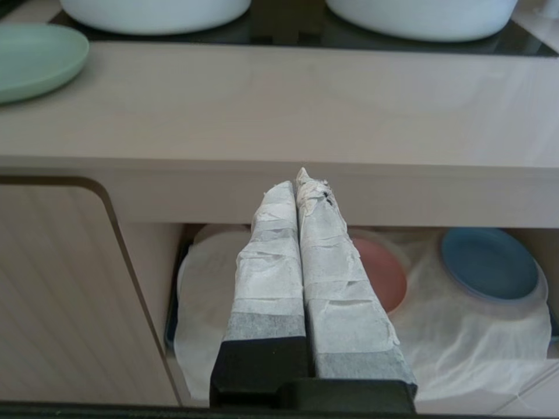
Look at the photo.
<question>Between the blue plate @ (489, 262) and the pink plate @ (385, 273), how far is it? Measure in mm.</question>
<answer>241mm</answer>
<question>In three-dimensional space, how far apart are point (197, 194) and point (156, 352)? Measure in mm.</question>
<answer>389mm</answer>
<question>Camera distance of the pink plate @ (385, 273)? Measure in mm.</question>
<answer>794mm</answer>
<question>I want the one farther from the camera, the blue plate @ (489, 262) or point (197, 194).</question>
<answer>the blue plate @ (489, 262)</answer>
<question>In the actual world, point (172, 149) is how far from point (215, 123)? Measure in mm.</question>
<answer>63mm</answer>
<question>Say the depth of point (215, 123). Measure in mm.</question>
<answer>403mm</answer>
